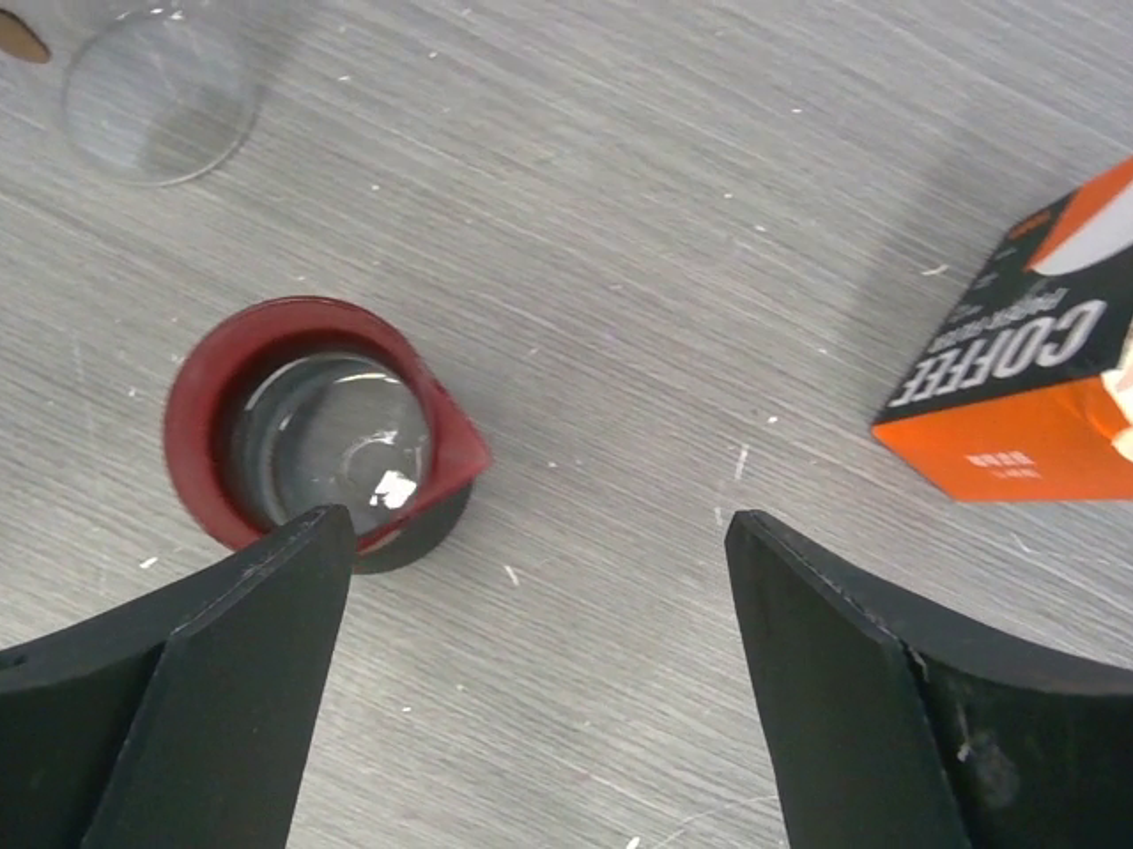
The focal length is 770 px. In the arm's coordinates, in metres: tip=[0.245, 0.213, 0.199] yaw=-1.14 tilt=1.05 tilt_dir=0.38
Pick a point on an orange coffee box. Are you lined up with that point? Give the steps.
Orange coffee box: pixel (1032, 398)
Where the gripper would land if lowered vertically: (504, 550)
Gap right in the image ≈ 0.171 m
Gap up in the image ≈ 0.047 m
Image right, in the arm's axes = (cos(yaw), sin(yaw)) = (cos(-1.14), sin(-1.14)) = (0.418, -0.909)
Image up, in the arm's axes = (-sin(yaw), cos(yaw)) = (0.909, 0.418)
Move = gap right × image right + gap up × image up = 0.171 × (0.418, -0.909) + 0.047 × (0.909, 0.418) = (0.114, -0.136) m
Goal = tip + move = (0.245, 0.213) + (0.114, -0.136) = (0.359, 0.077) m
Distance to move = √(0.114² + (-0.136)²) = 0.177 m
Lined up (within 0.02 m)? 0.177 ≥ 0.02, so no
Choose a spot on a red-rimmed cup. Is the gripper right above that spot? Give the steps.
Red-rimmed cup: pixel (324, 434)
Where the gripper would land if lowered vertically: (504, 550)
Gap right in the image ≈ -0.078 m
Gap up in the image ≈ 0.049 m
Image right, in the arm's axes = (cos(yaw), sin(yaw)) = (cos(-1.14), sin(-1.14)) = (0.418, -0.909)
Image up, in the arm's axes = (-sin(yaw), cos(yaw)) = (0.909, 0.418)
Move = gap right × image right + gap up × image up = -0.078 × (0.418, -0.909) + 0.049 × (0.909, 0.418) = (0.012, 0.091) m
Goal = tip + move = (0.245, 0.213) + (0.012, 0.091) = (0.257, 0.304) m
Distance to move = √(0.012² + 0.091²) = 0.092 m
Lined up (within 0.02 m)? 0.092 ≥ 0.02, so no
